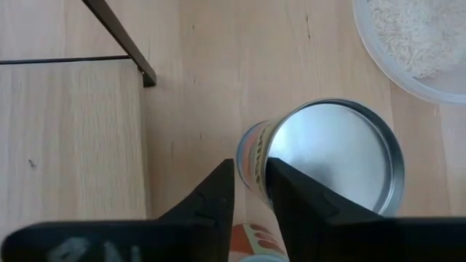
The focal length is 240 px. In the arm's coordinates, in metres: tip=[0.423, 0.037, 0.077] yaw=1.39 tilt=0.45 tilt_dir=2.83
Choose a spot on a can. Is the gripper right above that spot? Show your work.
Can: pixel (332, 138)
Spot straight below the gripper: (253, 169)
Error right in the image: about 0.036 m
Error up in the image: about 0.015 m
Image right, in the arm's axes = (cos(yaw), sin(yaw)) = (cos(1.39), sin(1.39)) = (0.180, 0.984)
Image up, in the arm's axes = (-sin(yaw), cos(yaw)) = (-0.984, 0.180)
Move = error right * image right + error up * image up = 0.036 * (0.180, 0.984) + 0.015 * (-0.984, 0.180) = (-0.008, 0.038) m
New position = tip + move = (0.423, 0.037) + (-0.008, 0.038) = (0.415, 0.075) m
Distance to move = sqrt((-0.008)^2 + 0.038^2) = 0.039 m
Lined up (within 0.02 m)? 0.039 >= 0.02, so no
